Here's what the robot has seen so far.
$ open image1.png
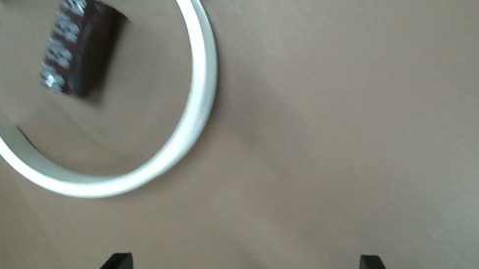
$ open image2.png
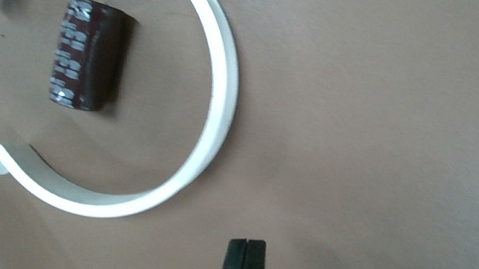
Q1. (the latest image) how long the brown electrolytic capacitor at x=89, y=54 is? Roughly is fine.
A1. Maybe 6 centimetres.

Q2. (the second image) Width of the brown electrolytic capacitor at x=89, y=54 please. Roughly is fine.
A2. I'd say 4 centimetres.

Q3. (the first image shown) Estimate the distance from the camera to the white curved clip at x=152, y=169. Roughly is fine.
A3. The white curved clip at x=152, y=169 sits about 23 centimetres away.

